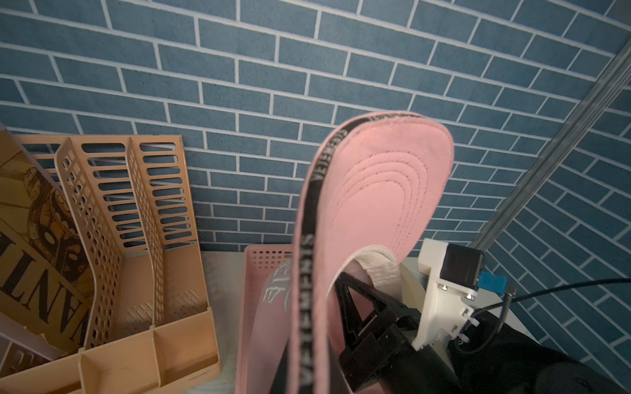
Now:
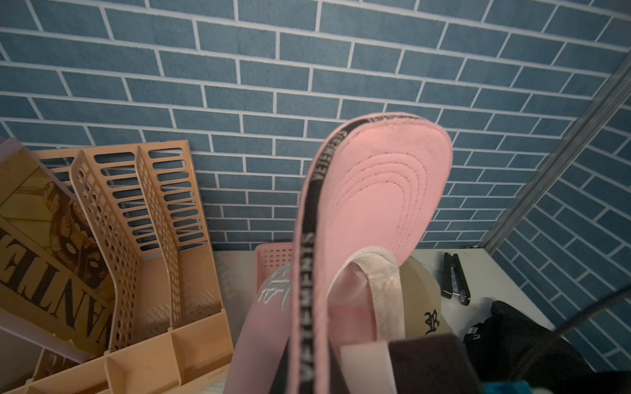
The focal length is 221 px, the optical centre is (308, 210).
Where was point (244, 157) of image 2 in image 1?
[237, 156]
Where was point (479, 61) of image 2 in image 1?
[464, 79]
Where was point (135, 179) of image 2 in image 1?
[124, 171]
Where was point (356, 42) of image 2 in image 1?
[352, 52]
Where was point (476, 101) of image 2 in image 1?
[462, 116]
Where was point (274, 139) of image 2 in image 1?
[269, 140]
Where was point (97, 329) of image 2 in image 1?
[72, 325]
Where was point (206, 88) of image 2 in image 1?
[203, 84]
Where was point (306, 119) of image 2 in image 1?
[301, 122]
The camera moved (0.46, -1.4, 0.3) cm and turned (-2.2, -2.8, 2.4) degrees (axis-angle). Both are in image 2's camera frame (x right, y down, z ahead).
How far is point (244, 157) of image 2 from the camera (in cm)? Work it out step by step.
In image 1: (237, 156)
Lens distortion: small
With the camera's turn undone = (237, 156) rotated by (2.2, 2.8, -2.4) degrees = (246, 151)
Shift in y = 151 − 157 = -6 px, too small to triangulate
Depth ≈ 46.2 cm
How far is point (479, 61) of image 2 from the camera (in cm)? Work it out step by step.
In image 1: (464, 79)
Lens distortion: small, but non-square pixels can throw off triangulation
Depth ≈ 40.4 cm
